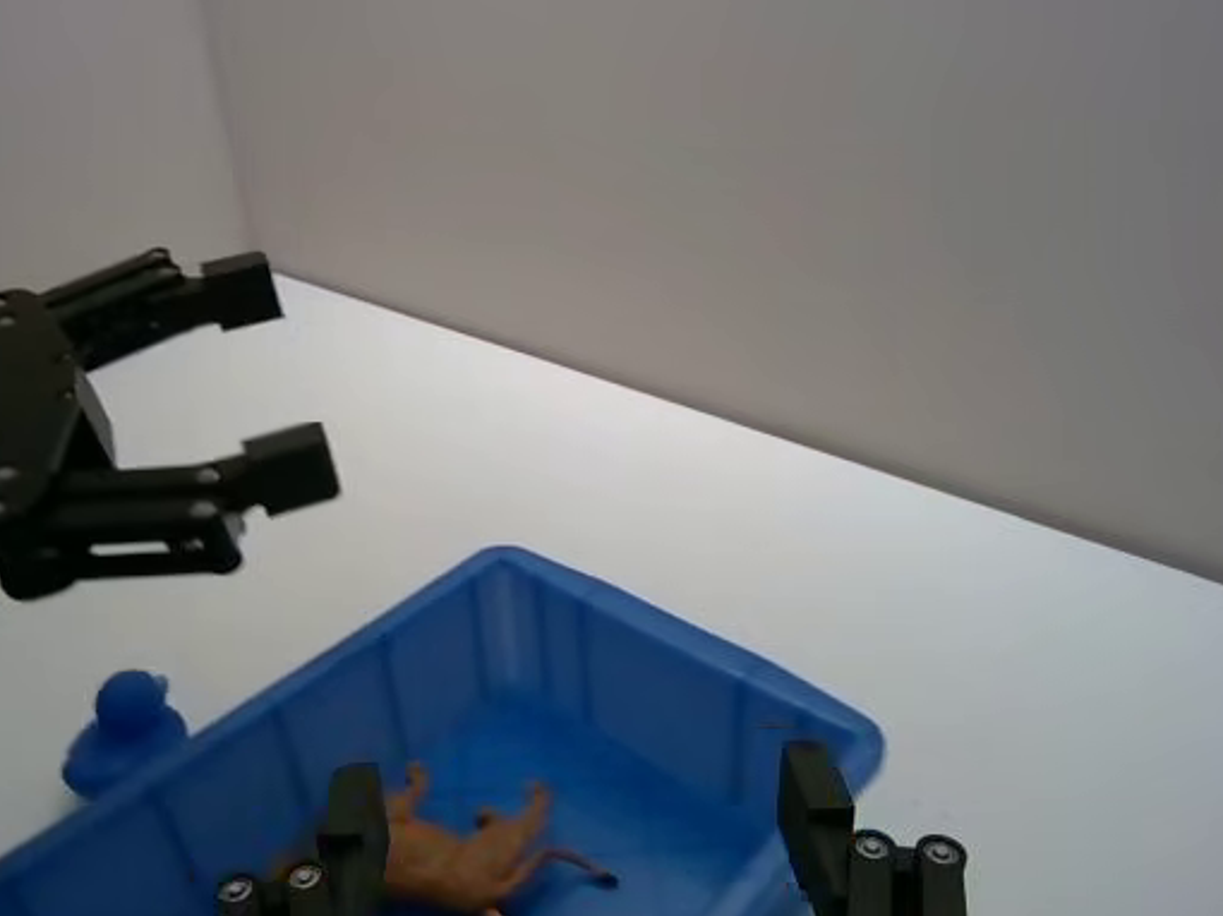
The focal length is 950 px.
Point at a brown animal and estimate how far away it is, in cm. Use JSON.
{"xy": [449, 871], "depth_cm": 31.8}
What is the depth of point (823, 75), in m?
0.486
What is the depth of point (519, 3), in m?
0.589
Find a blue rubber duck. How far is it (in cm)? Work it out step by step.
Pixel: (135, 727)
Edges: (66, 760), (165, 697)
Size in the image = √((165 - 66)² + (760 - 697)²) = 117 px
Real size ≈ 4.6 cm
Distance = focal length × real size / size in the image = 950 × 4.6 / 117 = 37.4 cm
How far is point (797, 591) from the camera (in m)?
0.477
